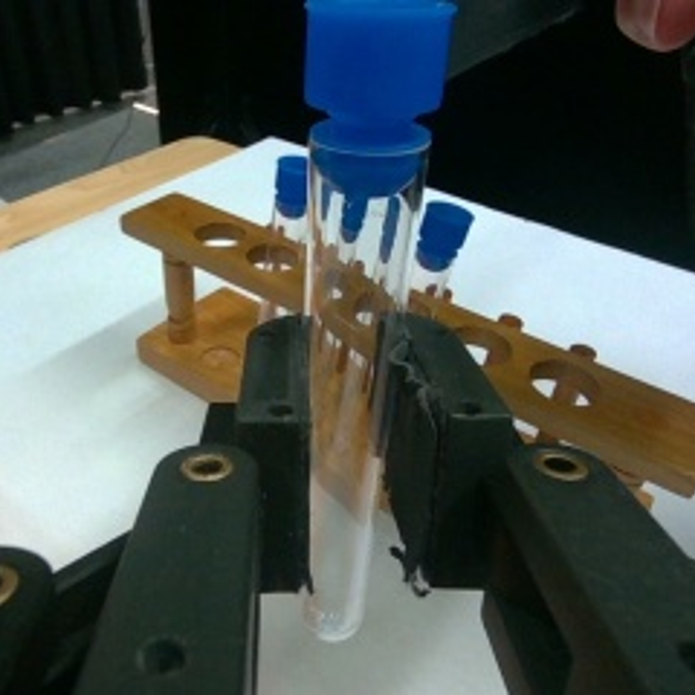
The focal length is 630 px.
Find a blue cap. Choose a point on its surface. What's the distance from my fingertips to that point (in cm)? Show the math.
Where the fingertips would meet: pixel (340, 390), depth ≈ 11.4 cm
Blue cap: pixel (447, 218), depth ≈ 20.8 cm
Ahead = object depth − fingertip depth = 20.8 − 11.4 = 9.4 cm
Right of the fingertips ≈ 4.4 cm
Down from the fingertips ≈ -5.1 cm
Distance = √(ahead² + right² + down²) = √(9.4² + 4.4² + (-5.1)²) = 11.6 cm
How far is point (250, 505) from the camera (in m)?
0.07
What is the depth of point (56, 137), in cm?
223.5
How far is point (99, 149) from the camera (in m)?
2.17
